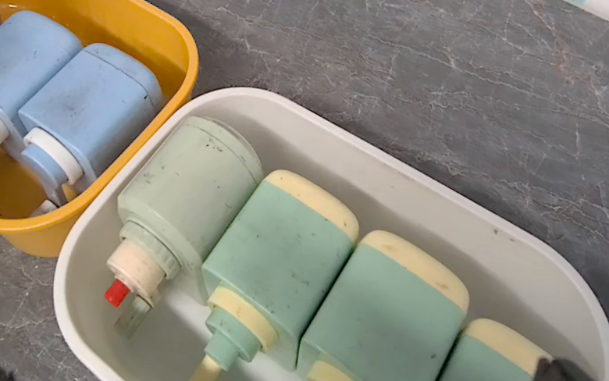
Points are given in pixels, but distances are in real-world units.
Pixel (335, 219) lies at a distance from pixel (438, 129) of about 162 mm.
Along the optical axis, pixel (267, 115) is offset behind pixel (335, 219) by 59 mm.
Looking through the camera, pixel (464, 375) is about 228 mm away.
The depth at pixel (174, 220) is 239 mm.
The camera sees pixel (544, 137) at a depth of 385 mm.
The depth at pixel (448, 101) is 395 mm.
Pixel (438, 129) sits 382 mm from the camera.
